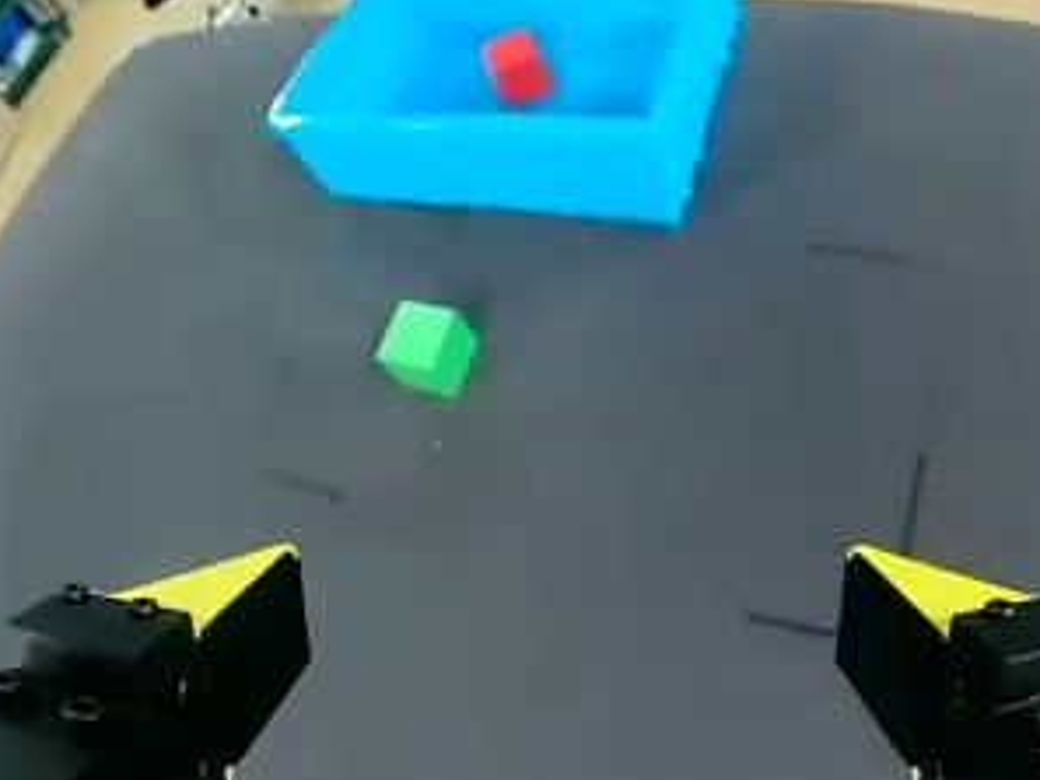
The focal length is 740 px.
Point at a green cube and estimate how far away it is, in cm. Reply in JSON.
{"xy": [432, 348], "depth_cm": 31.6}
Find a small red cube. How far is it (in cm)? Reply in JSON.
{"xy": [516, 64], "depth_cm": 39.7}
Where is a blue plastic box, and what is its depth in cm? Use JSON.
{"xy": [541, 162], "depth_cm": 33.1}
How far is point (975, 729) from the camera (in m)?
0.07
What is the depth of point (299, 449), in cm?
34.1
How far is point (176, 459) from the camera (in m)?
0.36
